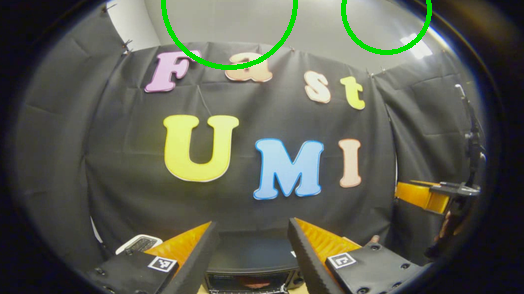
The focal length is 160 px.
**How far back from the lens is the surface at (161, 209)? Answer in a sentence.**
The camera is 56 centimetres from the surface at (161, 209).

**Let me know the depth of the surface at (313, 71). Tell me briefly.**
Maybe 85 centimetres.

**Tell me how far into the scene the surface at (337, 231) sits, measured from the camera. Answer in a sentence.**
The surface at (337, 231) sits about 73 centimetres away.

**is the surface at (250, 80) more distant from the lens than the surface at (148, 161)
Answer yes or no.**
Yes.

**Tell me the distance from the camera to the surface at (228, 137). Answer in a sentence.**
That's 69 centimetres.

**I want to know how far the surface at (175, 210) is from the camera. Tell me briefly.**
Roughly 58 centimetres from the viewpoint.

